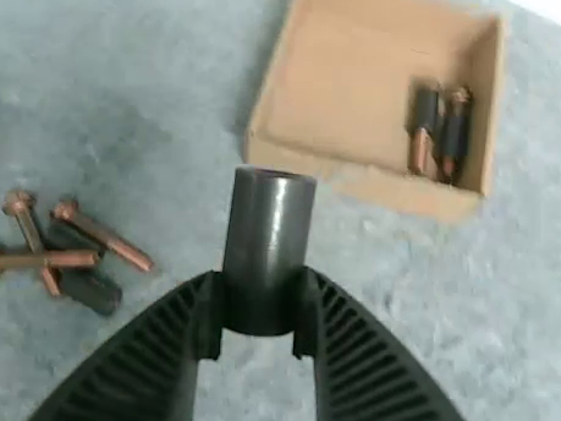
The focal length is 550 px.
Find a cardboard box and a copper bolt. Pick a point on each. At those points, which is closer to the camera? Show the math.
Cardboard box: pixel (329, 121), depth ≈ 40.0 cm
Copper bolt: pixel (66, 211), depth ≈ 34.3 cm
Comparison: 34.3 < 40.0
Answer: copper bolt
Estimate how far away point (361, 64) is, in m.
0.423
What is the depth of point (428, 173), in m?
0.384
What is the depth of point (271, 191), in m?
0.118
